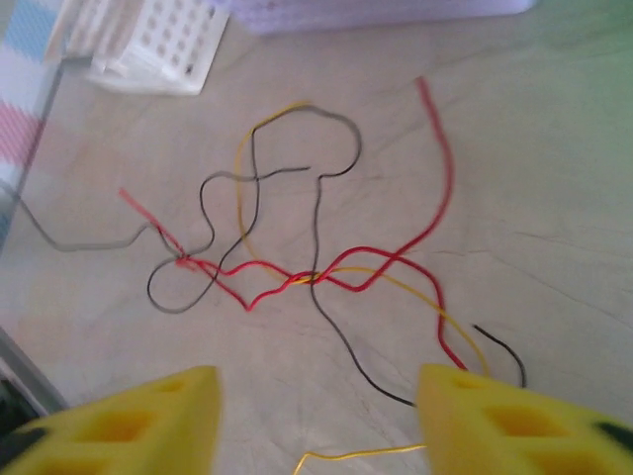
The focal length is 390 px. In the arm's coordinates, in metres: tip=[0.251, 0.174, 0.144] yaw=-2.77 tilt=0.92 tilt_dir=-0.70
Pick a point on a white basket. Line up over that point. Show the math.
White basket: at (143, 45)
Where the gripper would land: (455, 372)
Error right in the image: about -0.208 m
Error up in the image: about 0.265 m
Image right, in the arm's axes = (cos(yaw), sin(yaw)) = (cos(-2.77), sin(-2.77)) = (-0.932, -0.363)
Image up, in the arm's axes = (-sin(yaw), cos(yaw)) = (0.363, -0.932)
Move = error right * image right + error up * image up = -0.208 * (-0.932, -0.363) + 0.265 * (0.363, -0.932) = (0.290, -0.171) m
Target = tip + move = (0.251, 0.174) + (0.290, -0.171) = (0.541, 0.003) m
Distance to move = sqrt(0.290^2 + (-0.171)^2) = 0.337 m
Lined up to begin with (within 0.02 m)? 0.337 >= 0.02, so no
